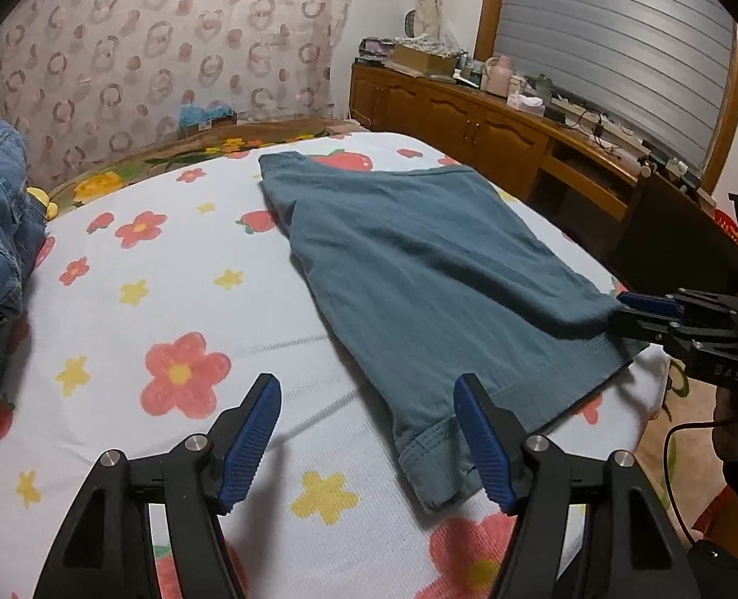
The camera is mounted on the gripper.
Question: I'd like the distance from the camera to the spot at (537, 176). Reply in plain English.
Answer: Approximately 44.8in.

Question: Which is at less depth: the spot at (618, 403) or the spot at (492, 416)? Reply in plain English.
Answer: That would be the spot at (492, 416).

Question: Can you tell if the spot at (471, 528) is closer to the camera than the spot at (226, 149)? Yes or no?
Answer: yes

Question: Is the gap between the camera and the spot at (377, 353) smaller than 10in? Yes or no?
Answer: yes

